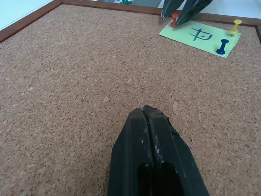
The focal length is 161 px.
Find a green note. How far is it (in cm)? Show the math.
Location: (200, 36)
Edge pixels: (163, 28), (234, 45)
Apparent size = sqrt((234 - 163)^2 + (45 - 28)^2) = 73 px
True size ≈ 7.6 cm
Distance = focal length * true size / apparent size = 161 * 7.6 / 73 = 16.8 cm
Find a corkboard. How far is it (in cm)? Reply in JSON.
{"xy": [81, 81], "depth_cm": 12.8}
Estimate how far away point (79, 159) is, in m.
0.09
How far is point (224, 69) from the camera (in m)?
0.14
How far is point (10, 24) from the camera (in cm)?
19.1
